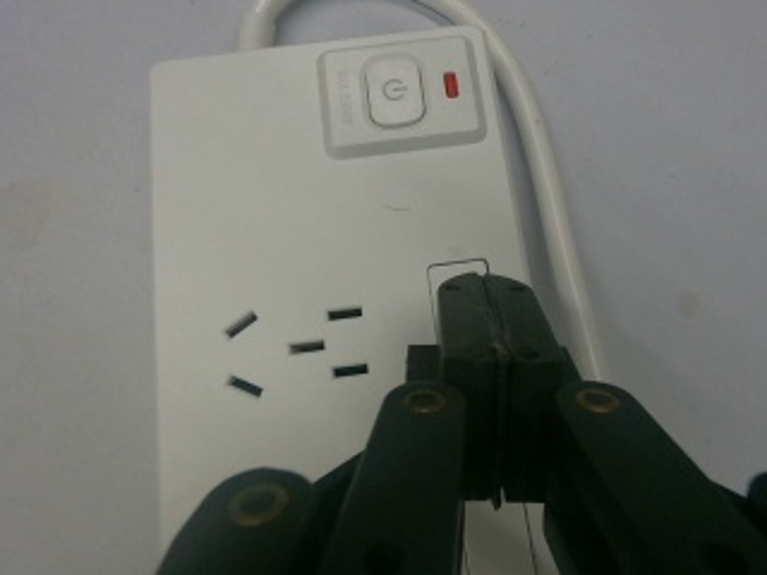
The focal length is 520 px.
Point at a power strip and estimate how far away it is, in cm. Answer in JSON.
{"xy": [336, 200], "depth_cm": 12.1}
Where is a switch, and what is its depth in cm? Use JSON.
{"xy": [391, 70], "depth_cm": 12.6}
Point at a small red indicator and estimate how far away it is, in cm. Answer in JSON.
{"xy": [451, 89], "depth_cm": 12.5}
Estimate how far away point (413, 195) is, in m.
0.121
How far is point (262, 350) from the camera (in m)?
0.115
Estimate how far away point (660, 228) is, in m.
0.146
